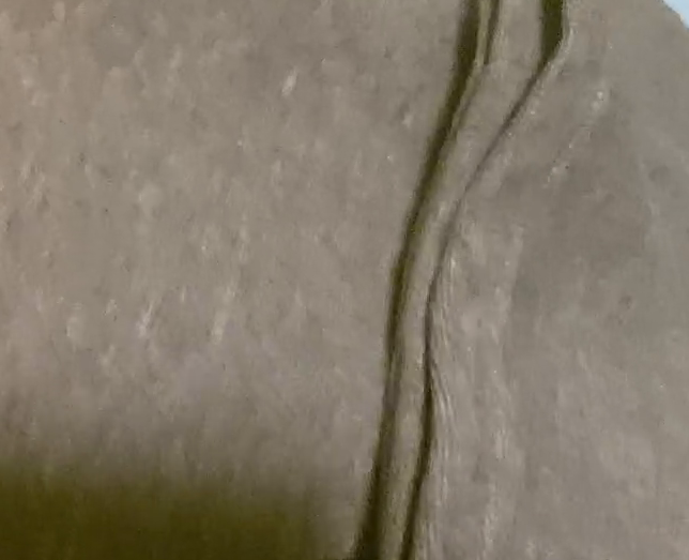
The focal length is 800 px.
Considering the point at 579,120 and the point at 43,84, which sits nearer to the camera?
the point at 43,84

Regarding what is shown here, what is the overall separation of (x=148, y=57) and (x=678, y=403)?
0.15 meters

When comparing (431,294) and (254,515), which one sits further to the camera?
(431,294)

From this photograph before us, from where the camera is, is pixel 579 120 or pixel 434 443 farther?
pixel 579 120

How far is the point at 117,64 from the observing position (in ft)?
0.57

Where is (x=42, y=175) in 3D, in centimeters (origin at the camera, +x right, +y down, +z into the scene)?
(-6.3, -2.3, 15.8)

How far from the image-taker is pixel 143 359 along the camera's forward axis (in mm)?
150

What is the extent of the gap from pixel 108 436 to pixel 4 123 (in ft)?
0.23

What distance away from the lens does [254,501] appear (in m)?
0.14

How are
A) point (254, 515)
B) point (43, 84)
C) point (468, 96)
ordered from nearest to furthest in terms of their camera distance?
1. point (254, 515)
2. point (43, 84)
3. point (468, 96)

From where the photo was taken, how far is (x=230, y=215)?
171 millimetres

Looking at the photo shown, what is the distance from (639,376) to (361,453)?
2.82 inches

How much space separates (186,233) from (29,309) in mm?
37

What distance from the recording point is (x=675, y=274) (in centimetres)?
20.0

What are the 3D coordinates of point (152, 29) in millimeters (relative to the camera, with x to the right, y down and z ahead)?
(-47, -60, 182)

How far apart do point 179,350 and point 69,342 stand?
0.071 feet

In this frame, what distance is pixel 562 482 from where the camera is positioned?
0.15 meters

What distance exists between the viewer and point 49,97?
16.5 cm

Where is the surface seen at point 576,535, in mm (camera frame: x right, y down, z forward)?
(46, 51, 149)

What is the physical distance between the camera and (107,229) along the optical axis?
0.16m

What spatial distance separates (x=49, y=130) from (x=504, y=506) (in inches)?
4.79

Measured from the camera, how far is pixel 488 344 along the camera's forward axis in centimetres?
16.7

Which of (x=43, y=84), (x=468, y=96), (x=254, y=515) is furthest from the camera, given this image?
(x=468, y=96)
